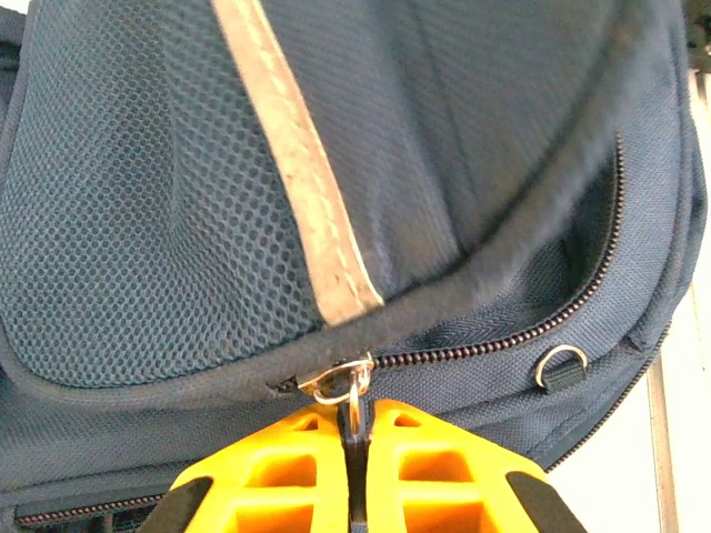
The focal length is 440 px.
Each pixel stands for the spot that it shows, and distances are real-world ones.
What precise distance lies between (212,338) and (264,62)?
0.172 ft

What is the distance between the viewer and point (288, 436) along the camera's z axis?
0.07 meters

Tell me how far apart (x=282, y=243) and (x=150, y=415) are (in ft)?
0.23

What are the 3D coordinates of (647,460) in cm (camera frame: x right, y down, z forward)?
(14.6, 9.6, 21.3)

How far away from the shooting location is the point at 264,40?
0.257 feet

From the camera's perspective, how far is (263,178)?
0.08 m

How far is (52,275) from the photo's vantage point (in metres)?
0.10

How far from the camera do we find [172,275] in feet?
0.30

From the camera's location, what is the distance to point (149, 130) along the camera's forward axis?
0.10 meters

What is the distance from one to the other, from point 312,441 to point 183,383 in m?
0.03

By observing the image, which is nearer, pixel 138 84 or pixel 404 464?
pixel 404 464

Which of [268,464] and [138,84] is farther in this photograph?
[138,84]

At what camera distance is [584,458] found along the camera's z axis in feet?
0.69

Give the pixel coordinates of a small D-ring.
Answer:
[561, 364]

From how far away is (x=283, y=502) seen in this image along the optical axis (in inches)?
2.29

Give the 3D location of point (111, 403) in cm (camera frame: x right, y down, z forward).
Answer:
(-4.9, 2.8, 8.8)

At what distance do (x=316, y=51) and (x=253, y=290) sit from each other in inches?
1.79
